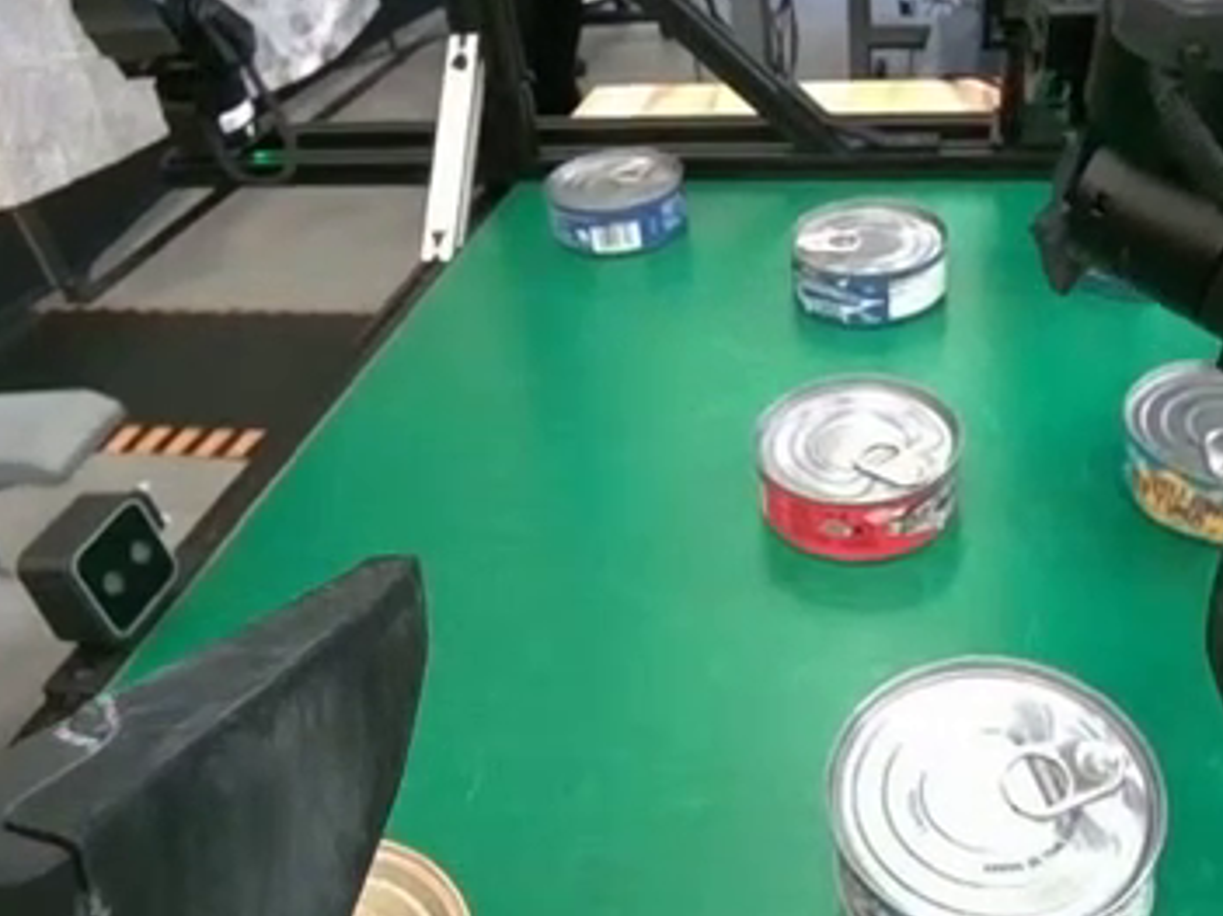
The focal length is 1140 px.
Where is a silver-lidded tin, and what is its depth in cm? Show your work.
Location: (994, 774)
Opposite edges: (834, 835), (1162, 835)
Size in pixels = 1162 - 834 = 328 px
Physical size ≈ 8.1 cm
Distance = focal length · physical size / size in pixels = 1140 · 8.1 / 328 = 28.2 cm
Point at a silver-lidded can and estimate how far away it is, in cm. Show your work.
Location: (869, 242)
Opposite edges: (792, 262), (942, 262)
Size in pixels = 942 - 792 = 150 px
Physical size ≈ 7.9 cm
Distance = focal length · physical size / size in pixels = 1140 · 7.9 / 150 = 60.0 cm
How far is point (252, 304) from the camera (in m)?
2.429
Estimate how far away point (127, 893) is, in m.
0.061
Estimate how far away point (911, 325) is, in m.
0.604
